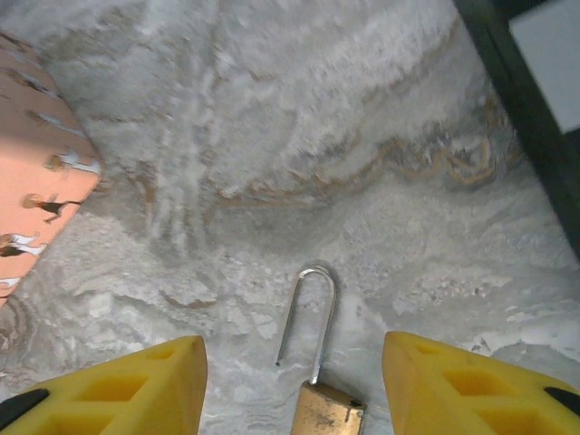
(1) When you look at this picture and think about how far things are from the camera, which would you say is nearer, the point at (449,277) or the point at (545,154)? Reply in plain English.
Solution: Comparing how far the point at (449,277) and the point at (545,154) are from the camera, the nearer is the point at (545,154).
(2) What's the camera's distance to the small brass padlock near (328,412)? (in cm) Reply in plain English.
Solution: The photo places the small brass padlock near (328,412) at a depth of 15.1cm.
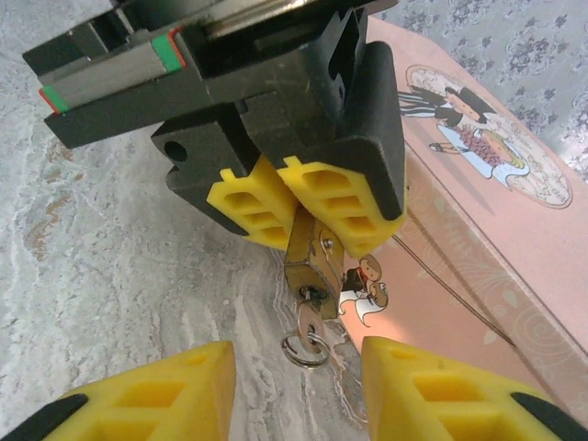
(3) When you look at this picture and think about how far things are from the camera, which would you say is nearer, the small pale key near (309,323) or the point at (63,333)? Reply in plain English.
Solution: Comparing how far the small pale key near (309,323) and the point at (63,333) are from the camera, the nearer is the small pale key near (309,323).
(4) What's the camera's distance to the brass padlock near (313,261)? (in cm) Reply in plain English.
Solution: The photo places the brass padlock near (313,261) at a depth of 9.8cm.
